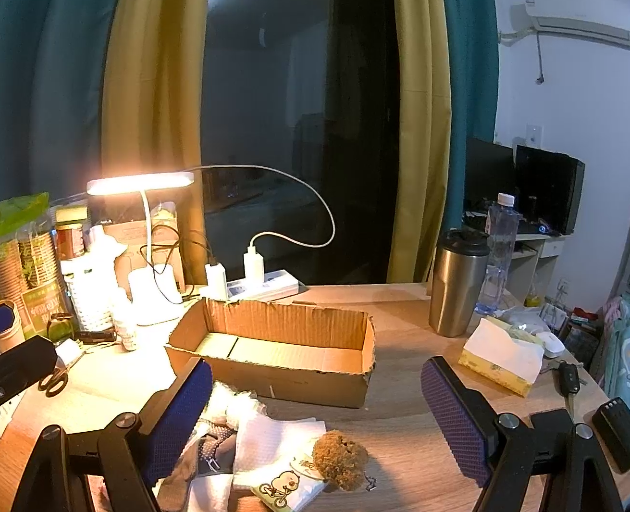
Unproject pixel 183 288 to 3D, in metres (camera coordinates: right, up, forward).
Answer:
(-0.278, -0.065, 0.580)

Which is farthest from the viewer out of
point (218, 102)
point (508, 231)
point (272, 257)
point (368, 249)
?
point (368, 249)

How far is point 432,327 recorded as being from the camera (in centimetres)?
47.2

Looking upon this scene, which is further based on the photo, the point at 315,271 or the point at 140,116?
the point at 315,271

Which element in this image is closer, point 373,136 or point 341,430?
point 341,430

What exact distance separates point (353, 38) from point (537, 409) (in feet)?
4.22

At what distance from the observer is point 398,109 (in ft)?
3.19

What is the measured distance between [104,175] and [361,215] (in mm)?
841

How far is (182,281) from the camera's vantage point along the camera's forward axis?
0.58m

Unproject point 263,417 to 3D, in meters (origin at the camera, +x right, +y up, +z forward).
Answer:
(-0.056, -0.170, 0.278)

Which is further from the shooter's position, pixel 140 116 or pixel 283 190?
pixel 283 190

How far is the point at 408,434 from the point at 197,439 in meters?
0.23

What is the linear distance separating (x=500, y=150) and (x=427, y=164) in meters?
0.81

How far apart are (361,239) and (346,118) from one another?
1.531 ft

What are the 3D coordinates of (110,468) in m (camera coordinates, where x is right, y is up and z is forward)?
(-0.050, -0.050, 0.044)

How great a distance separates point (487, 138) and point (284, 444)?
165.3cm

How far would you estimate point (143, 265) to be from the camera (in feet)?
1.74

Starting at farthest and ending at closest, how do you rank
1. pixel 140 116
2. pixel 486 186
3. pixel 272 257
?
pixel 486 186, pixel 272 257, pixel 140 116

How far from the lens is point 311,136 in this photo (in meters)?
0.98

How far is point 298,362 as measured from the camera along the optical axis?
0.40 m

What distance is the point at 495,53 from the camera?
110.0 centimetres

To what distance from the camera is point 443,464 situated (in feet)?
0.78

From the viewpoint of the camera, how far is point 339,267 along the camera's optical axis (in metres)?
1.10
